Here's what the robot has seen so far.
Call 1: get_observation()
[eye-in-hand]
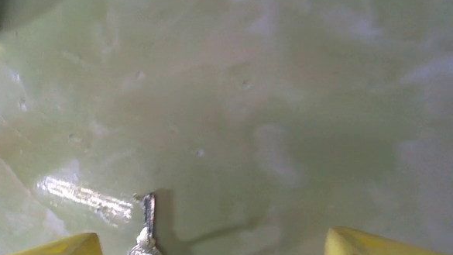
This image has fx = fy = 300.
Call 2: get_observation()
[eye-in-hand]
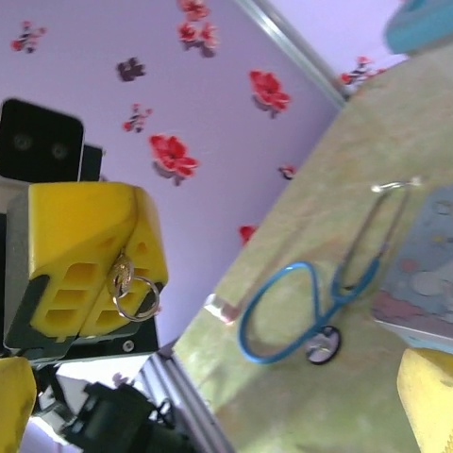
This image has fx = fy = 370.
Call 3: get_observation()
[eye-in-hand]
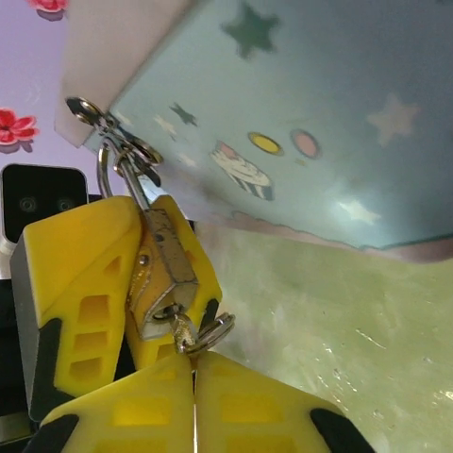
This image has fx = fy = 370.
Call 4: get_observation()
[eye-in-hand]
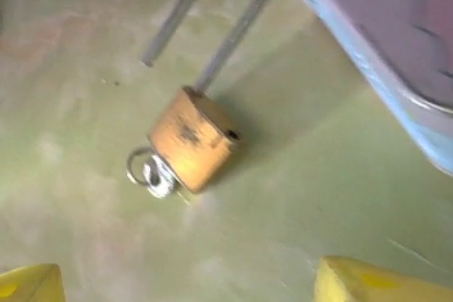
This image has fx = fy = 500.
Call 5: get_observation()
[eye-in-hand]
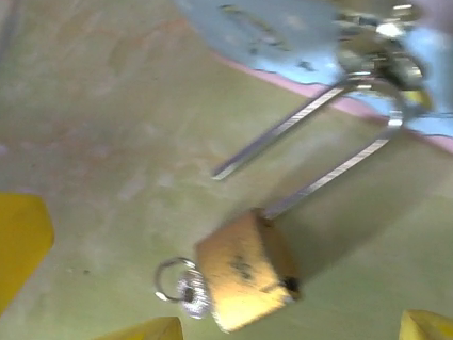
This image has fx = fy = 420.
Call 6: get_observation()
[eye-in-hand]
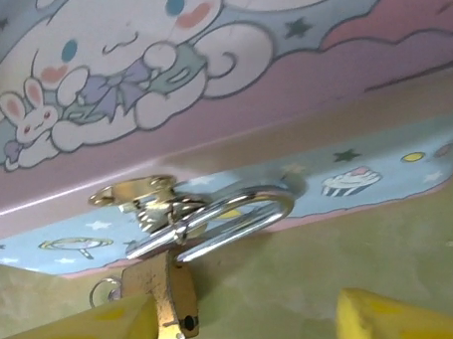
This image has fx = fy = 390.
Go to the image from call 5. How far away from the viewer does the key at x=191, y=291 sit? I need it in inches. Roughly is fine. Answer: ~6 inches
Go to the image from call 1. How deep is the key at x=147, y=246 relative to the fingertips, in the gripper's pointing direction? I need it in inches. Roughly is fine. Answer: ~1 inch
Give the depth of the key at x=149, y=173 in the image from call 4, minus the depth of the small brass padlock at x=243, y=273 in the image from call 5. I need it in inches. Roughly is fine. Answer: 3 inches
